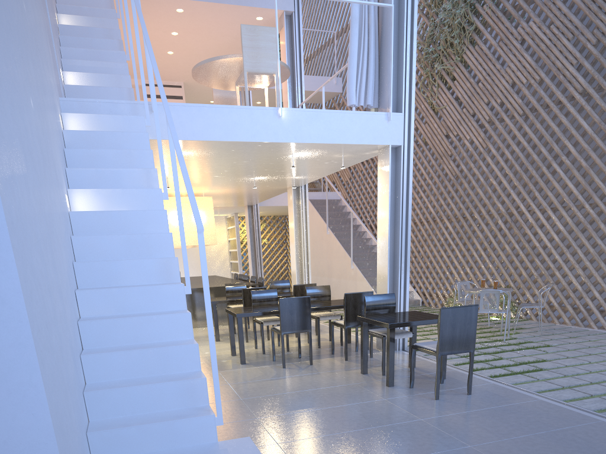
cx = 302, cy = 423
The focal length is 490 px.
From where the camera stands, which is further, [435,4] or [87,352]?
[435,4]

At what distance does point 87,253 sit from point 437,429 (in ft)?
4.86

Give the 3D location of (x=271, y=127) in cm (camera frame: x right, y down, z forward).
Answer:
(-17, -158, 261)

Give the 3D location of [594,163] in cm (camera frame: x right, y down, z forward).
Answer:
(216, -193, 362)

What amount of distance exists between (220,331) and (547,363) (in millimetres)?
2728

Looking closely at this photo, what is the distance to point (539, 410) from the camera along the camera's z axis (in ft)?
6.64

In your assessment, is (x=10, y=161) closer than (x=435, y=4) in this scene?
Yes

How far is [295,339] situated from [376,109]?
1632mm

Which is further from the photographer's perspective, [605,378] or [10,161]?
[605,378]

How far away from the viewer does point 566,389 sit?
2.29m

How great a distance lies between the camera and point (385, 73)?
9.11 feet

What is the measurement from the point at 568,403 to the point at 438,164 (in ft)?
12.9

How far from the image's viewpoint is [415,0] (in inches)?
104

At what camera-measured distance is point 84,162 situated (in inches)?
82.9

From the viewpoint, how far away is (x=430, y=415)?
6.65 feet

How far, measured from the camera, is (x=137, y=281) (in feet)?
5.94

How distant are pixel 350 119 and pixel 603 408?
2043 millimetres

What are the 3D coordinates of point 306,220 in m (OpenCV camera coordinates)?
(0.04, -1.93, 4.66)

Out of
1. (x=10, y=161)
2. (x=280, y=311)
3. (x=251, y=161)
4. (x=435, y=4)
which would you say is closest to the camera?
(x=10, y=161)

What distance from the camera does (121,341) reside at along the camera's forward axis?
5.40 ft

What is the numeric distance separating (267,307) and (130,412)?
75.3 inches

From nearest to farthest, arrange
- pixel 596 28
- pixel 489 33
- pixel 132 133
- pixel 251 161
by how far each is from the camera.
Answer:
pixel 132 133
pixel 251 161
pixel 596 28
pixel 489 33

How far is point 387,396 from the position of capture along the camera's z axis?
2.31 m
